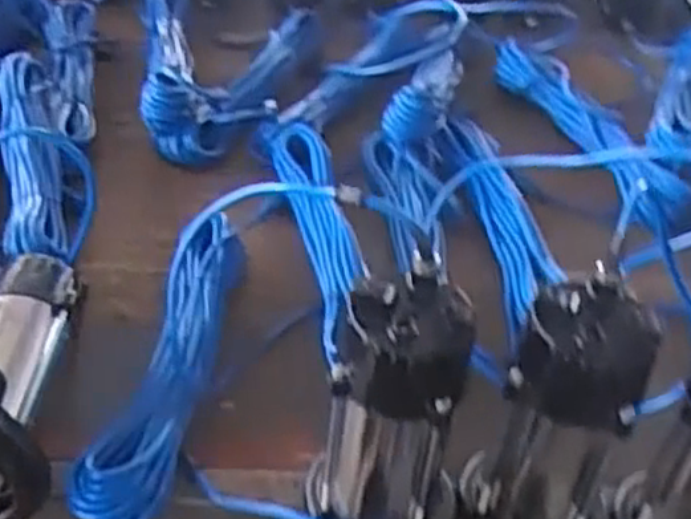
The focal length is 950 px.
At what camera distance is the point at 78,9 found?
1288mm

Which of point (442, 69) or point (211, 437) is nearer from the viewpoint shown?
point (211, 437)

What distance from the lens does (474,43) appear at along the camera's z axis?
4.129 feet

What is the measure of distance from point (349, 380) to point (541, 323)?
0.134 meters

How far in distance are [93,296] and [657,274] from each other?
61.7cm

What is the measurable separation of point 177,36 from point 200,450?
0.589 meters

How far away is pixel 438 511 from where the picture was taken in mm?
757

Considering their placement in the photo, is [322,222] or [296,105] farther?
[296,105]

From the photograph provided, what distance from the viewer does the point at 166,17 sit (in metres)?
1.234

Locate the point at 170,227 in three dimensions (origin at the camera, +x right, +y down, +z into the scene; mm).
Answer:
(-184, -34, 994)

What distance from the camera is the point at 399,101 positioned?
1.086m

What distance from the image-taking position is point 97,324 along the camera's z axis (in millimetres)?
949

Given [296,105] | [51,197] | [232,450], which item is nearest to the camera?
[232,450]

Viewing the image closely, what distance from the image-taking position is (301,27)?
1.273 meters

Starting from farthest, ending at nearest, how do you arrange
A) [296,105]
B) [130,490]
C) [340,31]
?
1. [340,31]
2. [296,105]
3. [130,490]

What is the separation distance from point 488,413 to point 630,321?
0.208 metres

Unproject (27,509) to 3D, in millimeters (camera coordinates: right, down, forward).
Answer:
(-249, 195, 733)

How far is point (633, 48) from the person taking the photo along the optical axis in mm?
1489

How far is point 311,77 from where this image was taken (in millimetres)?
1253

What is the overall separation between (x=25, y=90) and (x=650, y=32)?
3.011 ft

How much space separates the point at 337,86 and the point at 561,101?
0.282 meters

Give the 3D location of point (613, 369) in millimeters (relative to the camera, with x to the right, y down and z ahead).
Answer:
(171, 70, 616)

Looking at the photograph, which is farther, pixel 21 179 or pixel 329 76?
pixel 329 76
